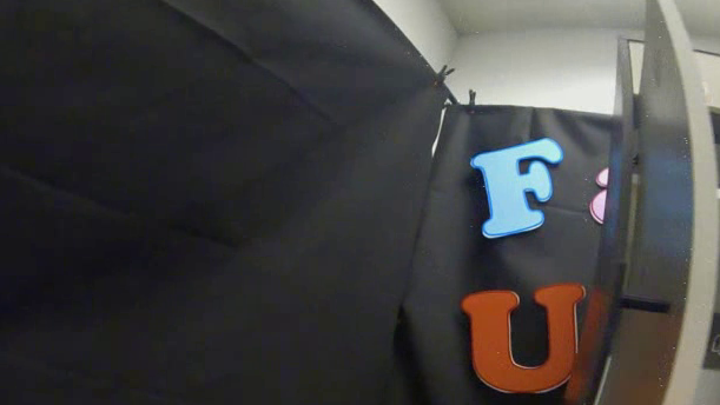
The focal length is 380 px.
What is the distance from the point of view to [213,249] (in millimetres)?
609

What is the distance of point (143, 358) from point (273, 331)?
0.264 m

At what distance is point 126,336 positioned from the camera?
487 mm

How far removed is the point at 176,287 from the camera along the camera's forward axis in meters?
0.560

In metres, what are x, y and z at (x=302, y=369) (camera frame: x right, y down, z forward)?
(-0.131, 0.379, 0.698)

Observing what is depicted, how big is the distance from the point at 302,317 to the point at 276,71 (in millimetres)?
535

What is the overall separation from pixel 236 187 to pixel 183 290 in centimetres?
21.4

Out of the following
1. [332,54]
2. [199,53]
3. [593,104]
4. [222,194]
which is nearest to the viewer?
[199,53]

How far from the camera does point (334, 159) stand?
0.802m

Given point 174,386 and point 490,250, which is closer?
point 174,386

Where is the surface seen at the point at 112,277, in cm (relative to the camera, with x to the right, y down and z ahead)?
(-38.9, 10.9, 48.1)

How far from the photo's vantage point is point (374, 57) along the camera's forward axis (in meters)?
0.868

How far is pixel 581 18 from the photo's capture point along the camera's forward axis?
1632 mm

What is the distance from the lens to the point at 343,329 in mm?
781

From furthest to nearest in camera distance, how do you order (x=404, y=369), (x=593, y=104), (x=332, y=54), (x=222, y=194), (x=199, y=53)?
(x=593, y=104), (x=404, y=369), (x=332, y=54), (x=222, y=194), (x=199, y=53)

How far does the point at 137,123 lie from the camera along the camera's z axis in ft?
1.560

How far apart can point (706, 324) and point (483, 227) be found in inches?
35.31

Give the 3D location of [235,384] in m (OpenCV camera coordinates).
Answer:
(-0.253, 0.372, 0.608)

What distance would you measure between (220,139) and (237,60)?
15.3 cm

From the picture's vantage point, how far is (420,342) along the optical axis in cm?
87.5

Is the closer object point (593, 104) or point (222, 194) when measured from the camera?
point (222, 194)

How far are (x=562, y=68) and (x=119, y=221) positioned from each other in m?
2.009

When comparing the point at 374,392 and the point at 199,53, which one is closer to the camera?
the point at 199,53
